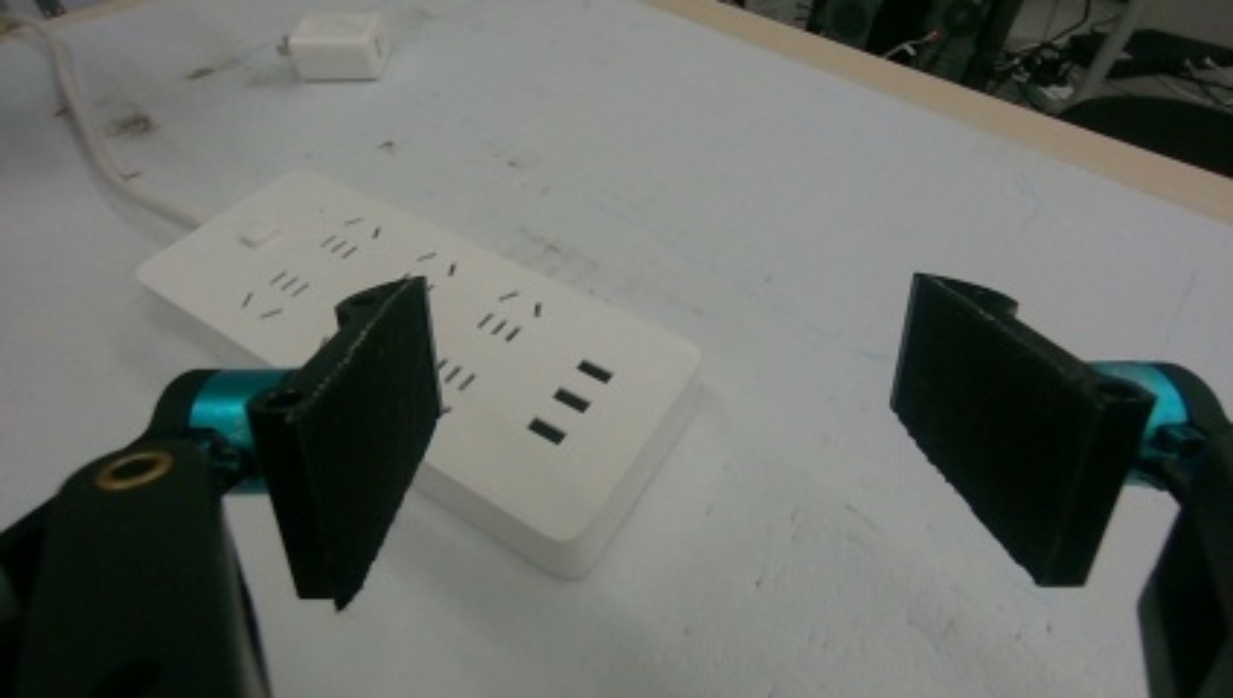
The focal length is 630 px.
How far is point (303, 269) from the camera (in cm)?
25.0
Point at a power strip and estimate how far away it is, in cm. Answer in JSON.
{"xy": [568, 376], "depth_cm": 21.4}
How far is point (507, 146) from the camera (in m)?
0.358
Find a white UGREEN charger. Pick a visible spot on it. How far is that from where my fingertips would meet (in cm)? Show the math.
Where the fingertips would meet: at (665, 385), depth: about 11.2 cm
White UGREEN charger: at (341, 39), depth: about 38.8 cm
Ahead = object depth - fingertip depth = 38.8 - 11.2 = 27.6 cm
Right of the fingertips: about -17.8 cm
Down from the fingertips: about -19.8 cm
Straight-line distance = sqrt(ahead^2 + right^2 + down^2) = sqrt(27.6^2 + (-17.8)^2 + (-19.8)^2) = 38.3 cm
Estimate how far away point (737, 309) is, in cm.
27.5
